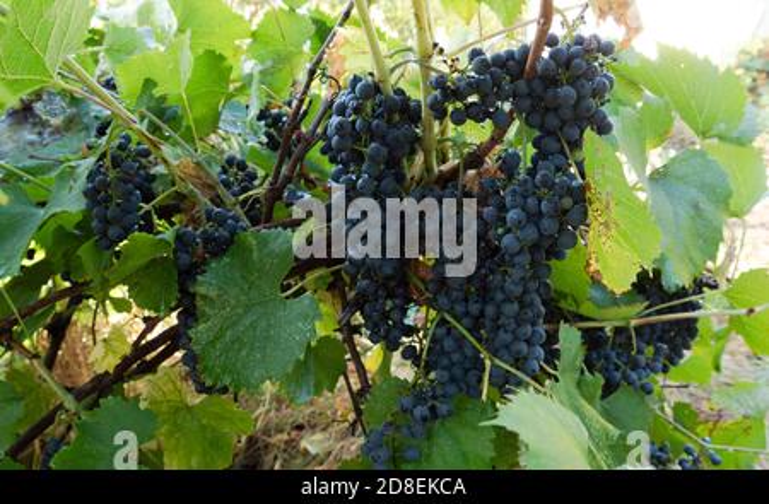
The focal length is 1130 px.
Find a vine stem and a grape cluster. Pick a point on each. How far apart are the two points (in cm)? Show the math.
Vine stem: at (135, 127), depth ≈ 84.5 cm
Grape cluster: at (373, 175), depth ≈ 79.2 cm
Difference across the image ≈ 18.2 cm
Depth difference = 84.5 − 79.2 = 5.3 cm
Straight-line distance = √(difference across the image² + depth difference²) = √(18.2² + 5.3²) = 19.0 cm
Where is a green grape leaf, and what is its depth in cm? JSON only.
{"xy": [252, 313], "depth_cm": 86.3}
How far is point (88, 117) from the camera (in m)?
1.010
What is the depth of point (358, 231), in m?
0.820
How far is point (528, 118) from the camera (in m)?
0.753
